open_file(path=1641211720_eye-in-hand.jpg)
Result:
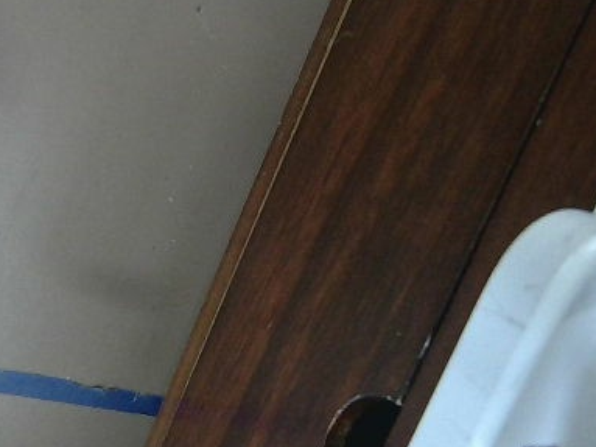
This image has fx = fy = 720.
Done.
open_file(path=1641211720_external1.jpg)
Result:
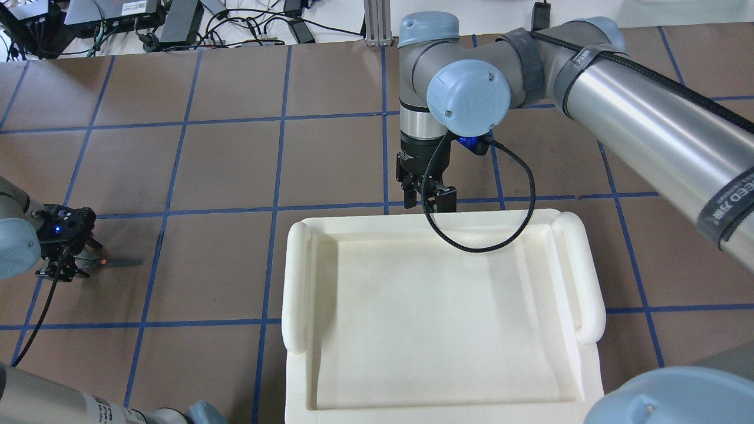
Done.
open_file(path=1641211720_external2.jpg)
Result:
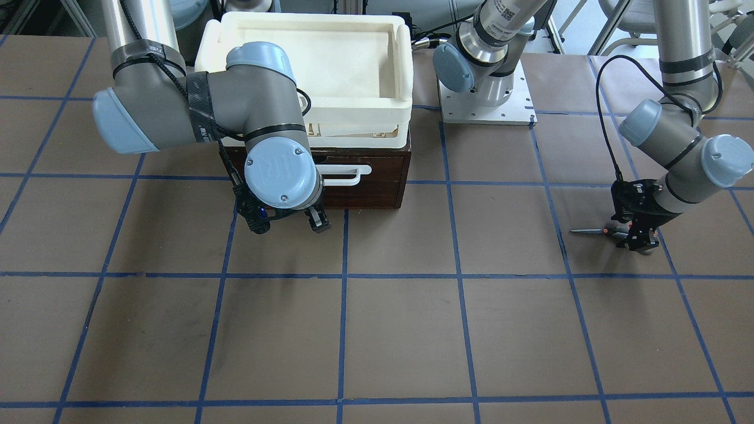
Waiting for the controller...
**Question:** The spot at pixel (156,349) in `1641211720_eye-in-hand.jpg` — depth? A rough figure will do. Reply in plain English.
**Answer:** Seen from the camera, the spot at pixel (156,349) in `1641211720_eye-in-hand.jpg` lies at a depth of 290 mm.

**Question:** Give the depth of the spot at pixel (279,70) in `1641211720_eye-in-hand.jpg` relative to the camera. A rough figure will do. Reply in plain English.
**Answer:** The spot at pixel (279,70) in `1641211720_eye-in-hand.jpg` is at a depth of 274 mm.

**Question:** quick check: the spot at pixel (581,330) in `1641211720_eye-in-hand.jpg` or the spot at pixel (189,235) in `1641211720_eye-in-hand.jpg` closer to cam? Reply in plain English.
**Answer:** Comparing how far the spot at pixel (581,330) in `1641211720_eye-in-hand.jpg` and the spot at pixel (189,235) in `1641211720_eye-in-hand.jpg` are from the camera, the nearer is the spot at pixel (581,330) in `1641211720_eye-in-hand.jpg`.

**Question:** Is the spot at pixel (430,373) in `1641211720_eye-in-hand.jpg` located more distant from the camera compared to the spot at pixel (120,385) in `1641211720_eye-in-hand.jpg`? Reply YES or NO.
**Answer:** NO

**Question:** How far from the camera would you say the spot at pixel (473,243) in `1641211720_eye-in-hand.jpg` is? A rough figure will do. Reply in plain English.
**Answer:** The distance from the camera to the spot at pixel (473,243) in `1641211720_eye-in-hand.jpg` is 191 mm.

